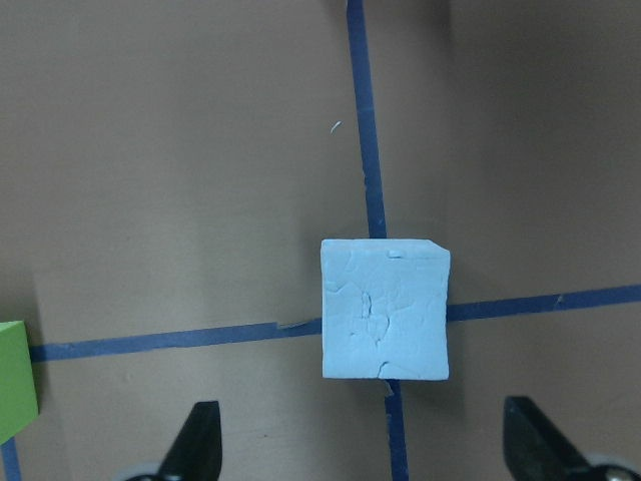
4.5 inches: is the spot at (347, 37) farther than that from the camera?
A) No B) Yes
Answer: B
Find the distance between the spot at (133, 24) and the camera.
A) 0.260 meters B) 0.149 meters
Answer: A
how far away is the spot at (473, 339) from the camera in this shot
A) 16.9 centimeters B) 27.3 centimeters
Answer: B
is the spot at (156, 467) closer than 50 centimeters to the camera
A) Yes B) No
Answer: A
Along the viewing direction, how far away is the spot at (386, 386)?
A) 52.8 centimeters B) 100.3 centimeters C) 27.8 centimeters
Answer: C
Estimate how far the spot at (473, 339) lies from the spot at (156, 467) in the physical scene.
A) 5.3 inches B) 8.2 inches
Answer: B
